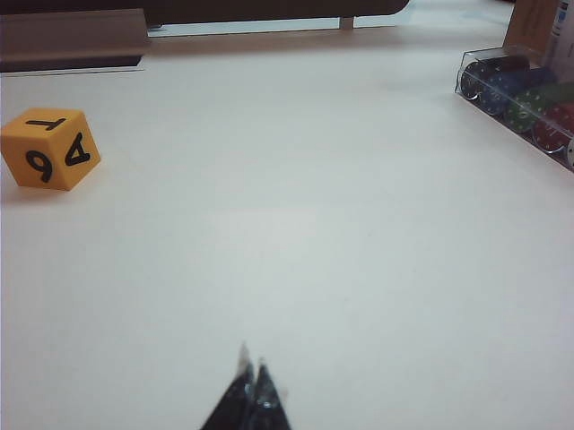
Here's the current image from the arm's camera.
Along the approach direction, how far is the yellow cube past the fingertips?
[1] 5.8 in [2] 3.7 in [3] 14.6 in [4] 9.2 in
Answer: 4
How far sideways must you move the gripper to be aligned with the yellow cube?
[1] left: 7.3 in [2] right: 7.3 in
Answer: 1
